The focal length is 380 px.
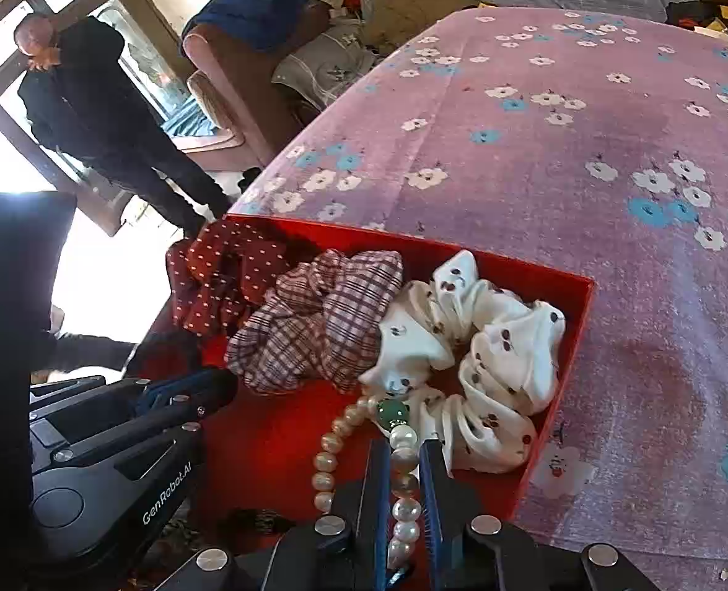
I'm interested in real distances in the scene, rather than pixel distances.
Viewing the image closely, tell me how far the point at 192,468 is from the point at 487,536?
0.323 ft

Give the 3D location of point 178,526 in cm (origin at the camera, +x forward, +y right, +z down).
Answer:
(15.1, -9.9, 11.2)

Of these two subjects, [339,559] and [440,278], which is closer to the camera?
[339,559]

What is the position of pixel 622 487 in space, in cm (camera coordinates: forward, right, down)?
(10.9, 10.0, 7.2)

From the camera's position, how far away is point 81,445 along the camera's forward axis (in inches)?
3.70

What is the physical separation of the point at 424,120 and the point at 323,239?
0.163m

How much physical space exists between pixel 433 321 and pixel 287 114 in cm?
180.5

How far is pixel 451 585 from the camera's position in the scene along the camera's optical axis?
0.057 metres

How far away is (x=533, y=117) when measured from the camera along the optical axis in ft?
0.826

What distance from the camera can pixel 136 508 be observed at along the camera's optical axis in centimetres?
7.8

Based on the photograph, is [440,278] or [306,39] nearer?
[440,278]

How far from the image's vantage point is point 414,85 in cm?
34.3

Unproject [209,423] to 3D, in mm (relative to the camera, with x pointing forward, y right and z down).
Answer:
(201, -92, 72)

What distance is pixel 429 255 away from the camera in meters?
0.169

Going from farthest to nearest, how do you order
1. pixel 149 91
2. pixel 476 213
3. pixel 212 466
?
pixel 149 91
pixel 476 213
pixel 212 466

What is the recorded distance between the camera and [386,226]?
237mm

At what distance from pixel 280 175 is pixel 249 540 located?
0.275 meters

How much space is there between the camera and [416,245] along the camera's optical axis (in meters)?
0.171

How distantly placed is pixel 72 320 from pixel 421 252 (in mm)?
3228

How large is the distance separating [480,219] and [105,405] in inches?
8.69

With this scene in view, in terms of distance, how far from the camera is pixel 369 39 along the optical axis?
4.712 feet

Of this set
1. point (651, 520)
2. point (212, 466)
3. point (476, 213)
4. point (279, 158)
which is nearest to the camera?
point (651, 520)

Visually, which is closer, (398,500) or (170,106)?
(398,500)
